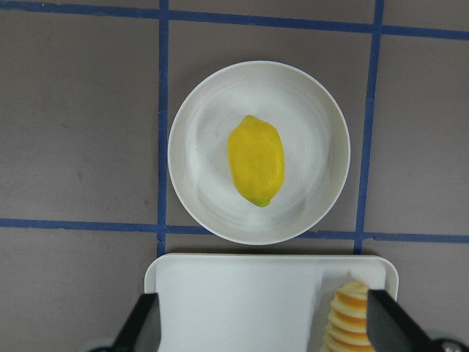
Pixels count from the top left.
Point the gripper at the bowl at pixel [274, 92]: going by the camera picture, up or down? up
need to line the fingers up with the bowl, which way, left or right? right
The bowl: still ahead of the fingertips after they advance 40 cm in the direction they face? No
